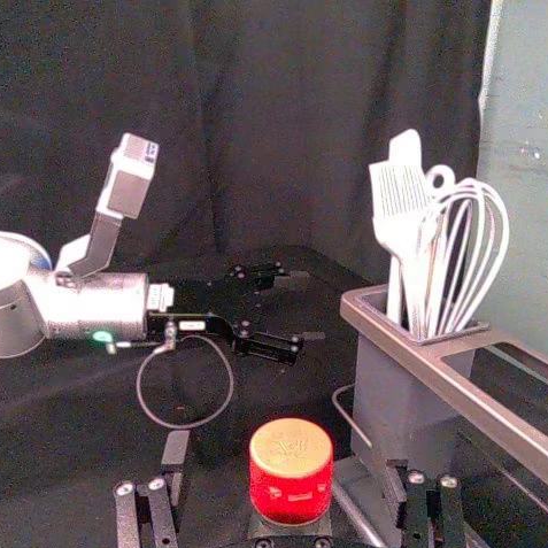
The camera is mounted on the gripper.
**Question:** how wide is the red cap located at (291, 450), more than 0.06 m?
**Answer:** Nope

